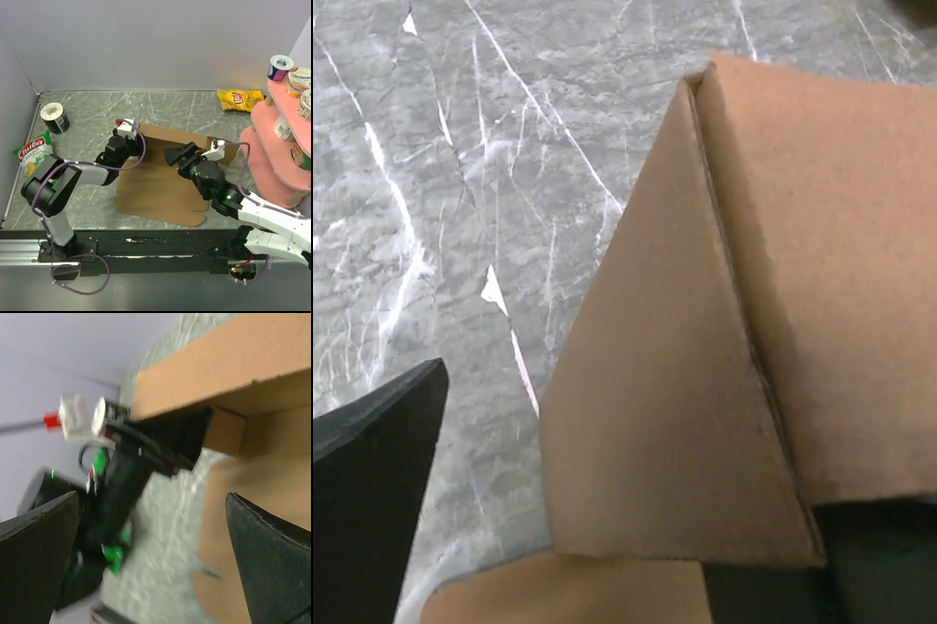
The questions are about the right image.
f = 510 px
1. lateral offset of the paper box at pixel (840, 260) from the gripper fingers?
Right: 1.5 inches
2. What's the depth of the paper box at pixel (840, 260) in this frame?
Around 2.5 inches
